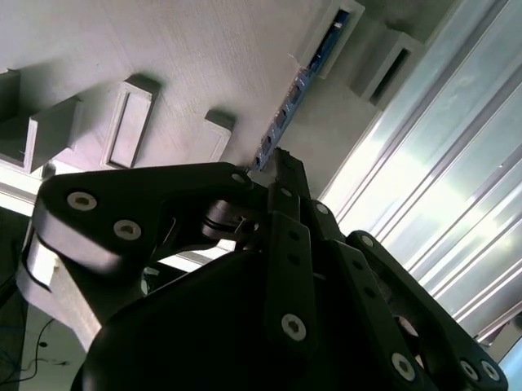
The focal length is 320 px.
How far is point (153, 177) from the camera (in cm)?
9.8
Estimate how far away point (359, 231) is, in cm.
12.8
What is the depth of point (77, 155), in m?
0.208
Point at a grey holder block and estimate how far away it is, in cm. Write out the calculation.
Pixel: (139, 91)
Endpoints: (113, 117), (145, 128)
Apparent size = √((145 - 113)² + (128 - 117)²) = 34 px
Actual size ≈ 1.8 cm
Distance from the camera = focal length · actual size / apparent size = 320 · 1.8 / 34 = 16.9 cm
